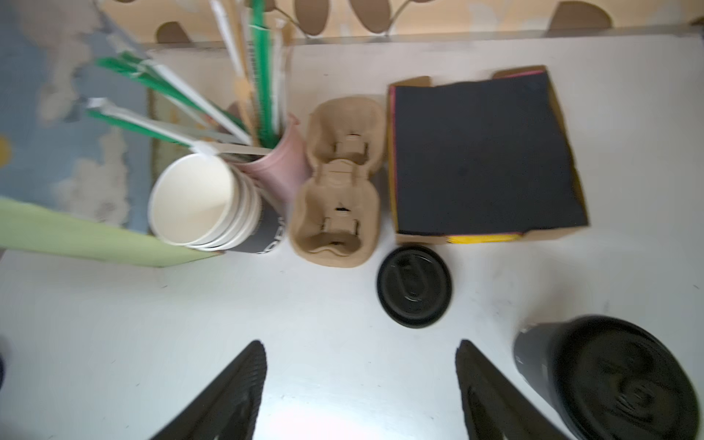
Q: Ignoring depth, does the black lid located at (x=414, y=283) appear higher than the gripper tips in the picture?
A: yes
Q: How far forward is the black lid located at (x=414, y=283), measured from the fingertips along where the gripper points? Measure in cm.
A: 16.0
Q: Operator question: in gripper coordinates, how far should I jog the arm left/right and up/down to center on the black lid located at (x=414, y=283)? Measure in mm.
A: right by 66, then down by 102
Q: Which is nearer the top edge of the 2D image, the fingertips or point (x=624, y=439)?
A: the fingertips
